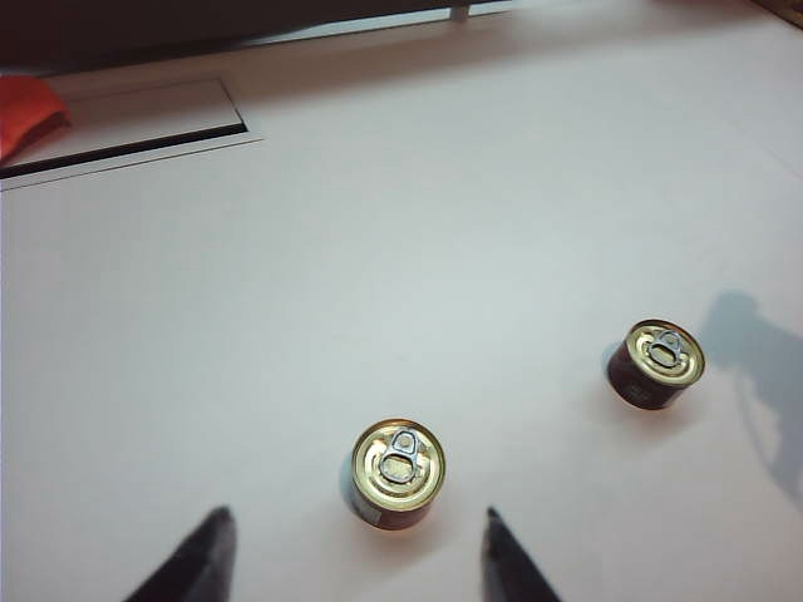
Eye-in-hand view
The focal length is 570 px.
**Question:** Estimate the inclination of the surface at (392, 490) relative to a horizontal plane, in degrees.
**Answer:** 21

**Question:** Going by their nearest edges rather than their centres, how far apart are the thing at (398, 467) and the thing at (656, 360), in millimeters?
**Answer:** 157

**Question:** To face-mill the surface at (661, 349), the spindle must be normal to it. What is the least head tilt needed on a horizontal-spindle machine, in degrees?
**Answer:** 87

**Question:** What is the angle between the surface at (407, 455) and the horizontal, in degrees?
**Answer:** 6

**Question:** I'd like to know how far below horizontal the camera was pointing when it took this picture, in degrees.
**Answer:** 52

